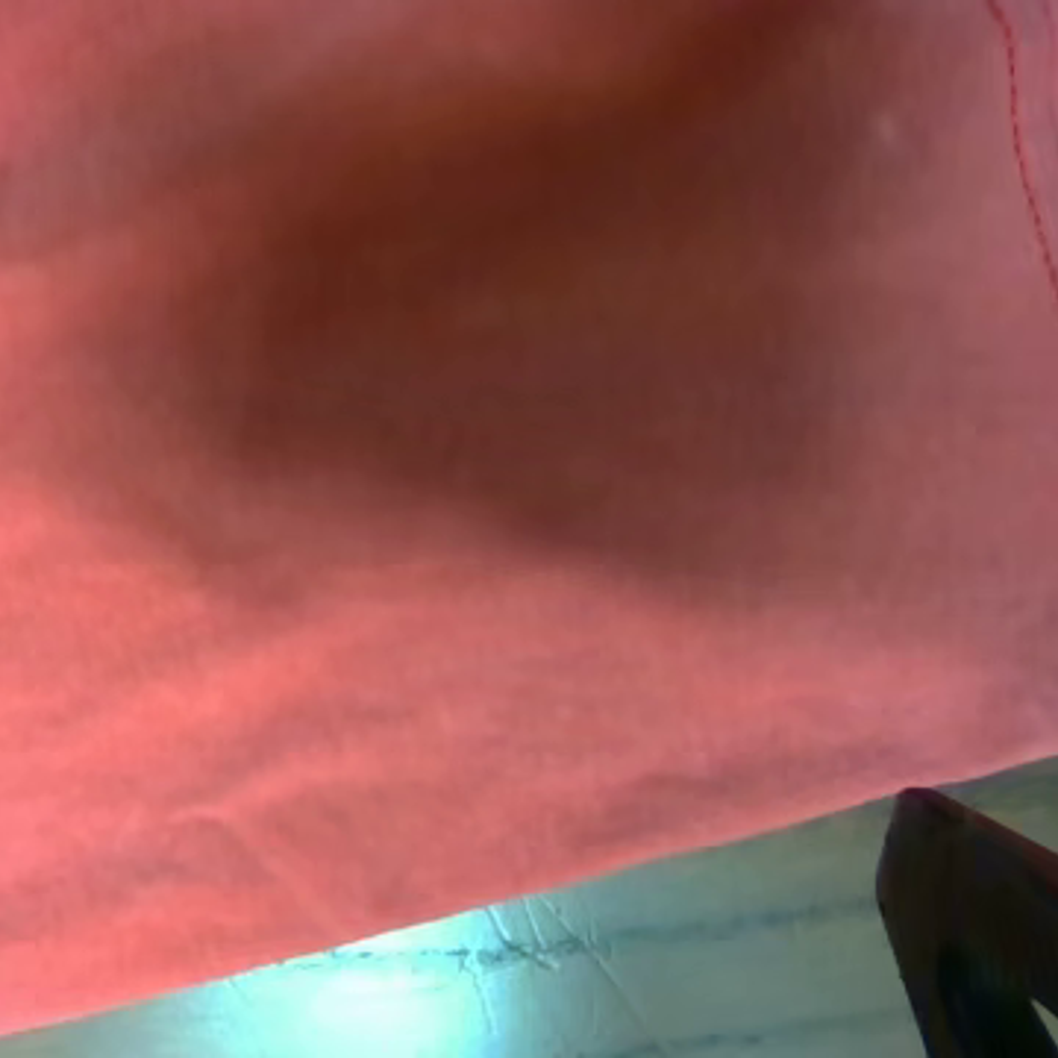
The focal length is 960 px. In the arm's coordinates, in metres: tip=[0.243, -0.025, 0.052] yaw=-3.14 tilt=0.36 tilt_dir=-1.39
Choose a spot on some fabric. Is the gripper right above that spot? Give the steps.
Fabric: at (383, 454)
Going straight down, the gripper lands at: (430, 704)
Error right in the image ~ -0.008 m
Error up in the image ~ 0.042 m
Image right, in the arm's axes = (cos(yaw), sin(yaw)) = (cos(-3.14), sin(-3.14)) = (-1.000, -0.002)
Image up, in the arm's axes = (-sin(yaw), cos(yaw)) = (0.002, -1.000)
Move = error right * image right + error up * image up = -0.008 * (-1.000, -0.002) + 0.042 * (0.002, -1.000) = (0.008, -0.042) m
Target = tip + move = (0.243, -0.025) + (0.008, -0.042) = (0.251, -0.067) m
Distance to move = sqrt(0.008**2 + (-0.042)**2) = 0.043 m
Lined up (within 0.02 m)? 0.043 >= 0.02, so no
